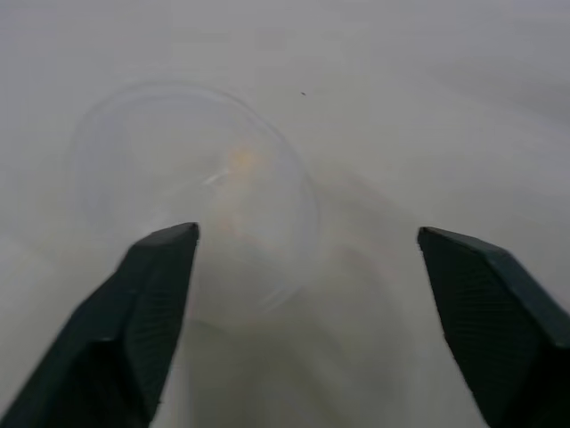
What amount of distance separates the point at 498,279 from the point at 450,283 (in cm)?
1.8

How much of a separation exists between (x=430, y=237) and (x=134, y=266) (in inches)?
2.93

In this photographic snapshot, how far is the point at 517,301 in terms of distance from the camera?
62 millimetres

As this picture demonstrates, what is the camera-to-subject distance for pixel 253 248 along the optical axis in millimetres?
117

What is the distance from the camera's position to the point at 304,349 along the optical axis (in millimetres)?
99

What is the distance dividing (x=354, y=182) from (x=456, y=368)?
0.080m

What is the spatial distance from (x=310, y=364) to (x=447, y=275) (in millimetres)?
44

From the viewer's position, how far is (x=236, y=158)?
0.152 metres

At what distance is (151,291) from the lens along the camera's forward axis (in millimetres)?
67

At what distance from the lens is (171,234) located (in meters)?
0.084

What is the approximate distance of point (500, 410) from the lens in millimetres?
65

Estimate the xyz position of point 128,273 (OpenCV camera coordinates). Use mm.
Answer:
(-29, 11, 66)

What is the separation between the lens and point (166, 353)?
7.3 centimetres

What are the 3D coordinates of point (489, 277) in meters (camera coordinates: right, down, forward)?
(0.041, 0.013, 0.068)

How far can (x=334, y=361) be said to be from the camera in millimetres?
98

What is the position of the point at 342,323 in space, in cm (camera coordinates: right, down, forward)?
(1.8, 3.2, 10.3)
